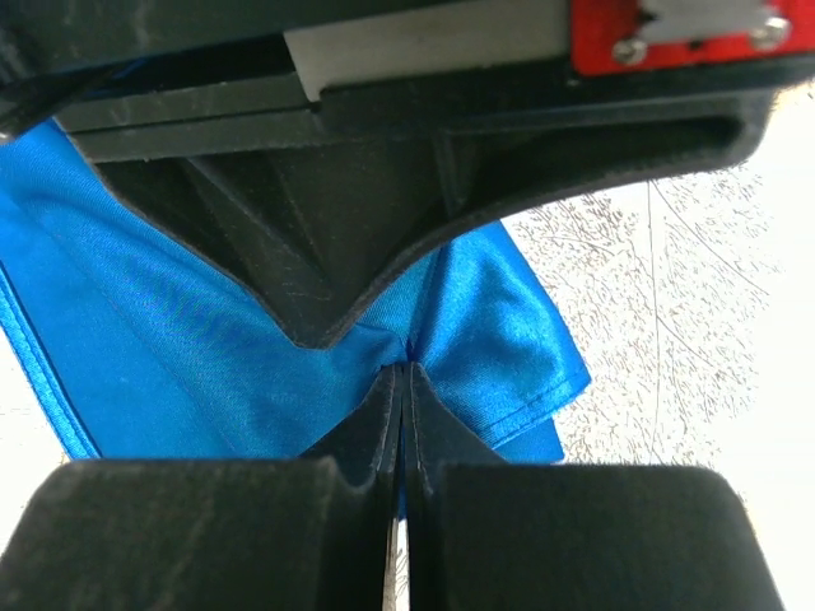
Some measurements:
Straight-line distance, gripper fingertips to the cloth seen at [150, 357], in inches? 3.2 in
